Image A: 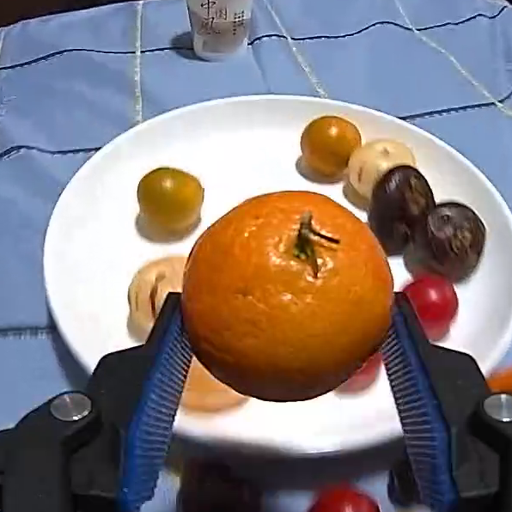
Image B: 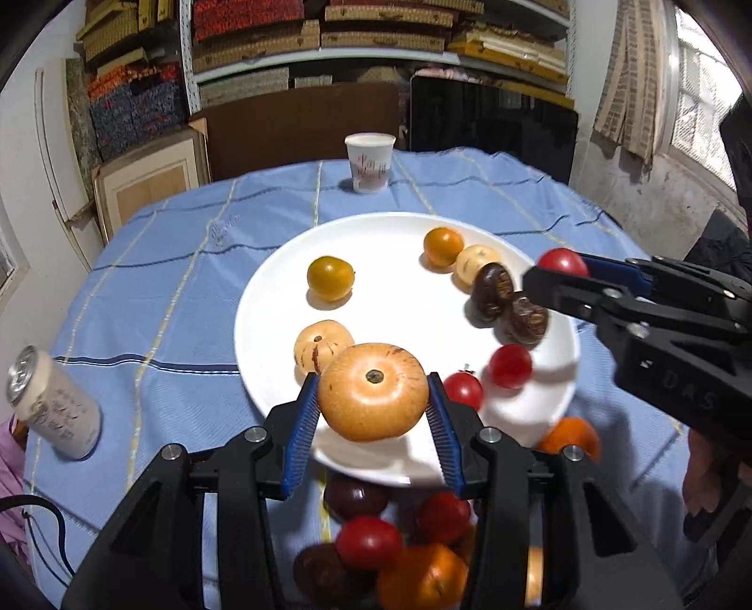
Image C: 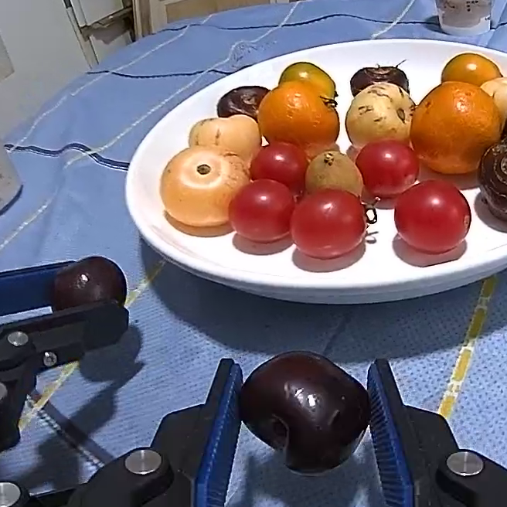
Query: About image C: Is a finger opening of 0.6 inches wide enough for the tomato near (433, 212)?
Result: No
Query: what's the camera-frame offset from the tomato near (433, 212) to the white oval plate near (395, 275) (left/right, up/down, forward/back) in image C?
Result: Left by 0.8 inches, down by 0.9 inches, back by 1.2 inches
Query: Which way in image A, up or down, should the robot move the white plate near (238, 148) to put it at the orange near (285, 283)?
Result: Down
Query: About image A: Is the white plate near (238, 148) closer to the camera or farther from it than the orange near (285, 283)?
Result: Farther
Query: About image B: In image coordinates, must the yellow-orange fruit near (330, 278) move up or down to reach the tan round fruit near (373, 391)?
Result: Down
